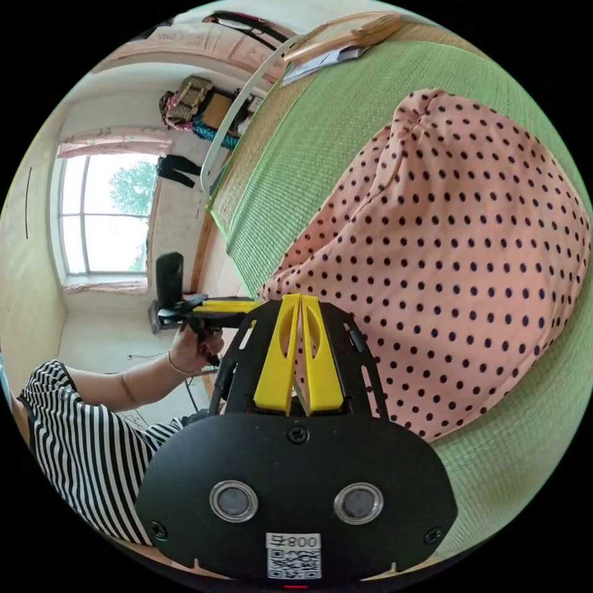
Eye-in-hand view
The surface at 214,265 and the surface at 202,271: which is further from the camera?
The surface at 202,271
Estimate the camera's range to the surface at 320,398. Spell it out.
Six centimetres
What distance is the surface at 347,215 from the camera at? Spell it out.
Sixteen centimetres
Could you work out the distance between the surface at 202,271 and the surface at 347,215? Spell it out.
Two hundred ninety-three centimetres
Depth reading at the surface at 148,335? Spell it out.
Two hundred thirty-six centimetres
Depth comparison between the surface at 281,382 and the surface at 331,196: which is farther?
The surface at 331,196
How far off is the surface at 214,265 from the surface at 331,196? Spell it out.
Two hundred thirty-six centimetres
